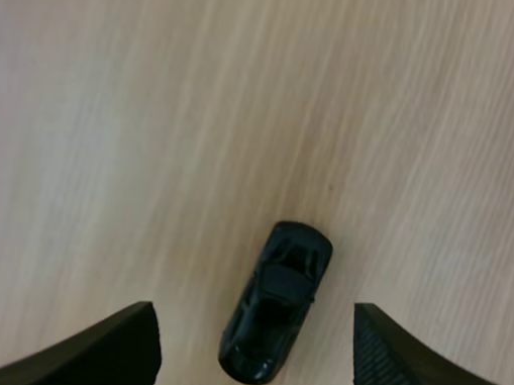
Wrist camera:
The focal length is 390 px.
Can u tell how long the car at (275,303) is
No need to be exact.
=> 7 cm
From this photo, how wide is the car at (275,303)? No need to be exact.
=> 3 cm
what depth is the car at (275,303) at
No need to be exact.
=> 16 cm
